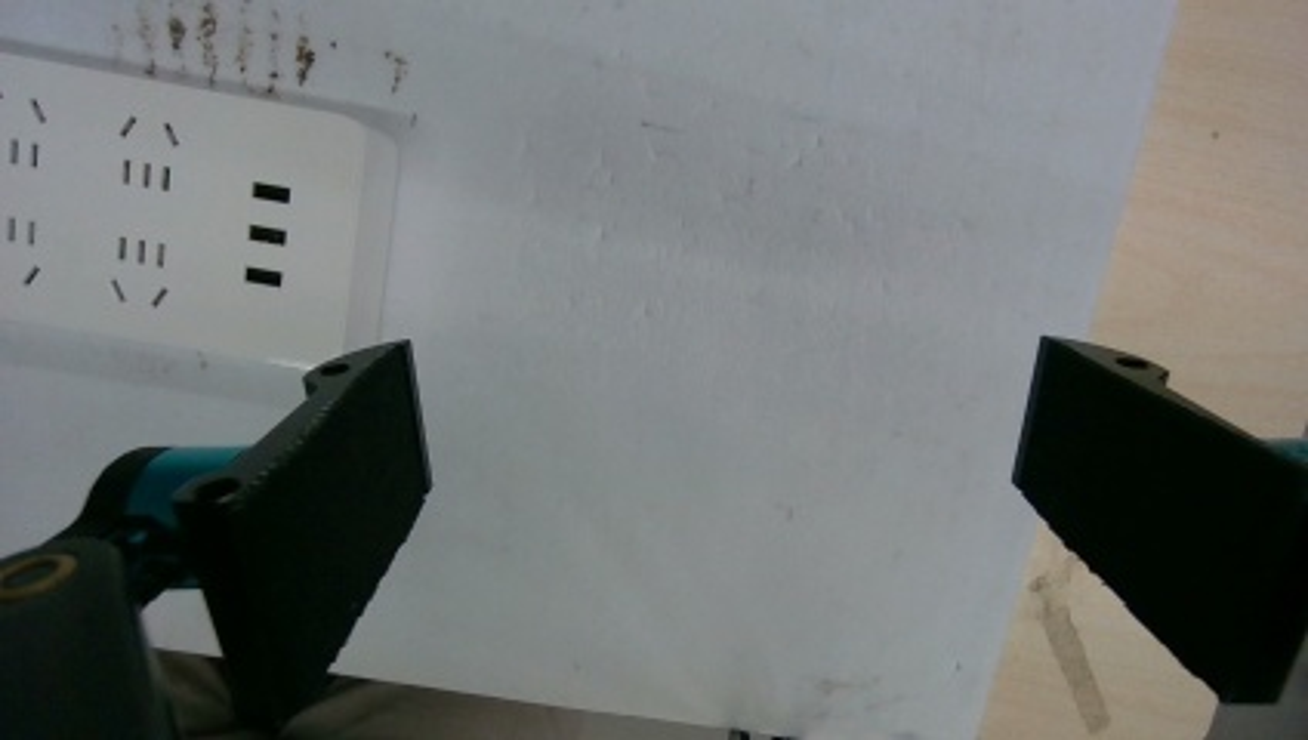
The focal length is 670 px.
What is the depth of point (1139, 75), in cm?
24.8
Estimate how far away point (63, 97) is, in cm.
21.3
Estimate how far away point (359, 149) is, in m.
0.22
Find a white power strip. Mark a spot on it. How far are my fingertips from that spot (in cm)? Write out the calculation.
Where the fingertips would meet: at (706, 408), depth: about 11.2 cm
White power strip: at (198, 198), depth: about 21.8 cm
Ahead = object depth - fingertip depth = 21.8 - 11.2 = 10.6 cm
Right of the fingertips: about -15.8 cm
Down from the fingertips: about -6.2 cm
Total distance = sqrt(ahead^2 + right^2 + down^2) = sqrt(10.6^2 + (-15.8)^2 + (-6.2)^2) = 20.0 cm
